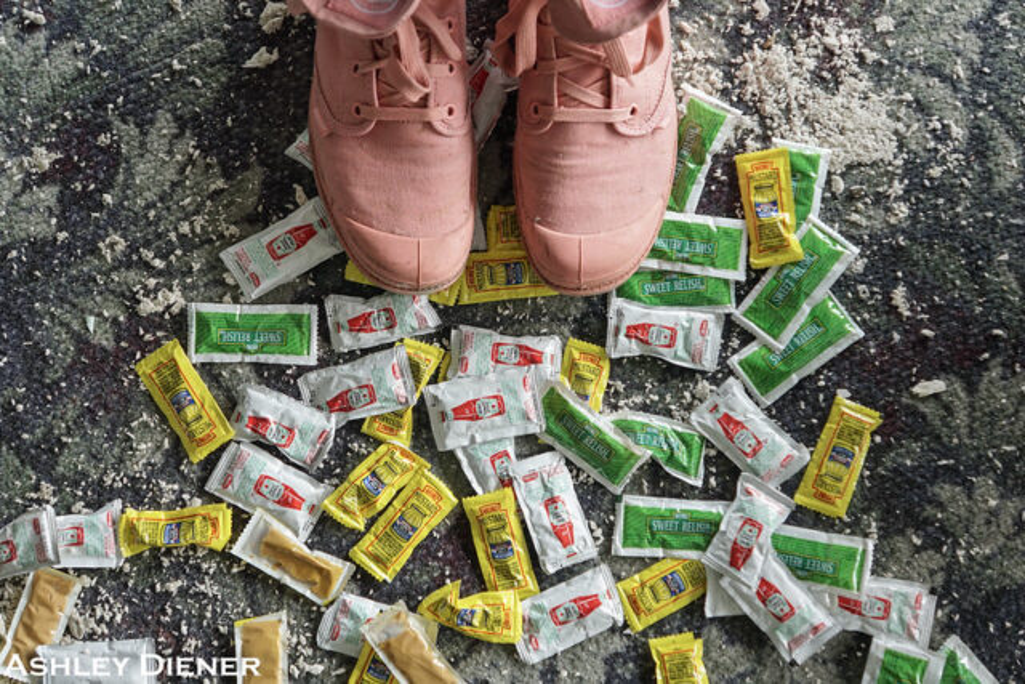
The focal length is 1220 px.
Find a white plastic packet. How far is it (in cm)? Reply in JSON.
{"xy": [884, 609], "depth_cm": 75.9}
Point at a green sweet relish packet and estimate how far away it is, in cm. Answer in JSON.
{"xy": [796, 285], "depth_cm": 77.0}
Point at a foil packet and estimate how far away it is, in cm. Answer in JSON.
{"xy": [268, 487], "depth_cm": 76.8}
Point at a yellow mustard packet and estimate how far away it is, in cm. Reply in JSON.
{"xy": [184, 401], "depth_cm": 76.9}
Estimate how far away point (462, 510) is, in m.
0.776
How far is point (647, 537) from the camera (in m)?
0.770
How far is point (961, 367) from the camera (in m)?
0.768
